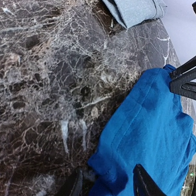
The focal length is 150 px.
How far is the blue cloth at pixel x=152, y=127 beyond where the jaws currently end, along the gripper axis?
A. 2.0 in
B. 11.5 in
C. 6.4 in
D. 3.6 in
A.
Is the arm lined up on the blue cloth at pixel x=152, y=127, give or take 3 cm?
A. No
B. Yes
A.
